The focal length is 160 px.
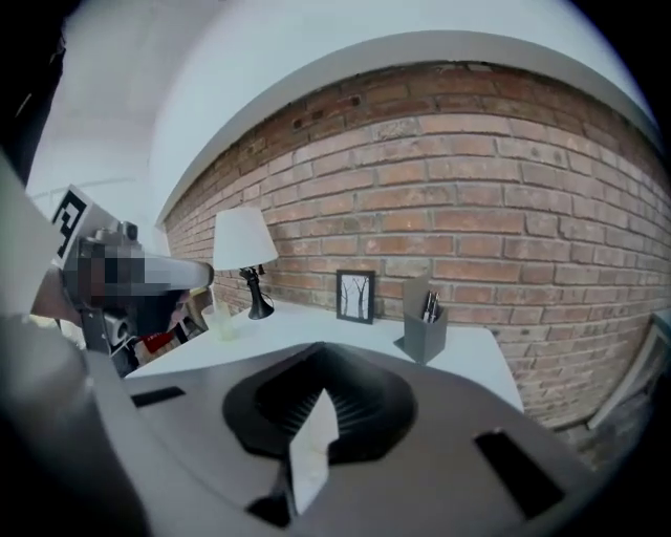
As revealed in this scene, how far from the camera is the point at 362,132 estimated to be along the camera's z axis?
33.4cm

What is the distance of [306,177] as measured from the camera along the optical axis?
437 mm

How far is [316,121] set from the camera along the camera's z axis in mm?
368

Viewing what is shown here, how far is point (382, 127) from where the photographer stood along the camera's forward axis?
30.9 cm

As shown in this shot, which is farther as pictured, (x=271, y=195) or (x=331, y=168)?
(x=271, y=195)

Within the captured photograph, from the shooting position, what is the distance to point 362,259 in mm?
432

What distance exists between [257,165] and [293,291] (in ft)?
1.635

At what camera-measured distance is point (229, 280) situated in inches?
31.29

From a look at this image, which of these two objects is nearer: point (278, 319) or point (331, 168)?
point (331, 168)

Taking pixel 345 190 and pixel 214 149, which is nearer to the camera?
pixel 345 190

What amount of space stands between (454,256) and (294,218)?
46.8 centimetres

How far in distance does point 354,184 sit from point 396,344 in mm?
411

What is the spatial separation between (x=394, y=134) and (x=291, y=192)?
1.108 feet

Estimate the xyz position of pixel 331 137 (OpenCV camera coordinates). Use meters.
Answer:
(-0.005, -0.363, 0.370)

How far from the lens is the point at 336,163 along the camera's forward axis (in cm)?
38.8

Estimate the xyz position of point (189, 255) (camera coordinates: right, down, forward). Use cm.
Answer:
(-120.1, -10.7, 105.3)

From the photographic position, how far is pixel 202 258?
2.984 feet

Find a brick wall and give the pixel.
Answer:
[493,209]
